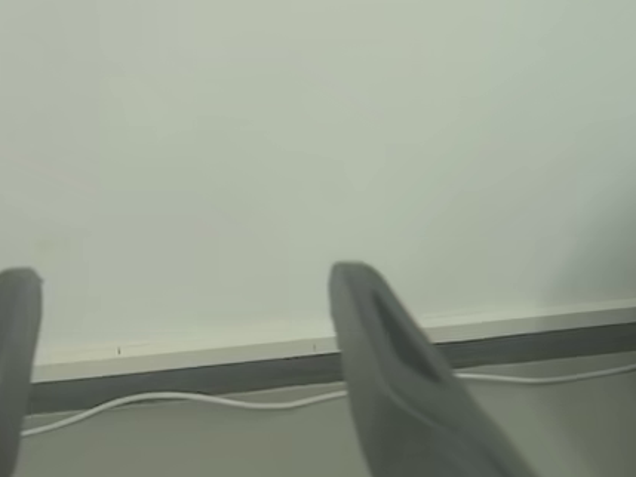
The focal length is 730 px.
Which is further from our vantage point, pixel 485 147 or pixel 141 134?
pixel 485 147

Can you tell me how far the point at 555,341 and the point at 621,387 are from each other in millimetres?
84

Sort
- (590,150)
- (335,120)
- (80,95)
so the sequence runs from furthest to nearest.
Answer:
(590,150), (335,120), (80,95)

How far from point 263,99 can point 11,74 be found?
0.700 ft

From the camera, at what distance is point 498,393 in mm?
838

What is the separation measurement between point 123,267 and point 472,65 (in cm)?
37.0

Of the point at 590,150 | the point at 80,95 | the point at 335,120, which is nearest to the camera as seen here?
the point at 80,95

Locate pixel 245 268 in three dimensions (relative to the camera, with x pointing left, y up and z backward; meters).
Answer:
(0.072, -0.030, -0.724)

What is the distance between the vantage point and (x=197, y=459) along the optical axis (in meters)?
0.718

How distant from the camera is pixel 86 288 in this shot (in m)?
0.690

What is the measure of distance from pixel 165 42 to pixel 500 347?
20.48 inches

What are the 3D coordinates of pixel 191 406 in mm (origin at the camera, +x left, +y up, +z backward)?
(136, -183, -780)

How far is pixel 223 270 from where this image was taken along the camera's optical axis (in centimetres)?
72.0

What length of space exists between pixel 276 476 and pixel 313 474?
0.119 ft

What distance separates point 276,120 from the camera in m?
0.643

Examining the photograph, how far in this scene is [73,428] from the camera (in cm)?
73.4

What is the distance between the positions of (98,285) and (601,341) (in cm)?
58.4

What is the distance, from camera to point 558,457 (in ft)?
2.515

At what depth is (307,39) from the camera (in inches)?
24.04

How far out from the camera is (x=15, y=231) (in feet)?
2.081

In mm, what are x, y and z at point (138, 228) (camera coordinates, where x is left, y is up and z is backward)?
(168, 10, -669)
